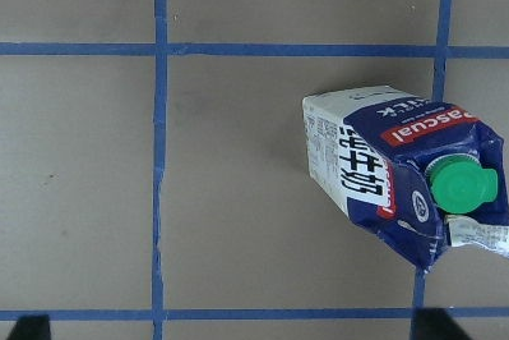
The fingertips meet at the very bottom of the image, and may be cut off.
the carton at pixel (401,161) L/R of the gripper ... right
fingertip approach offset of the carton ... 0.167 meters
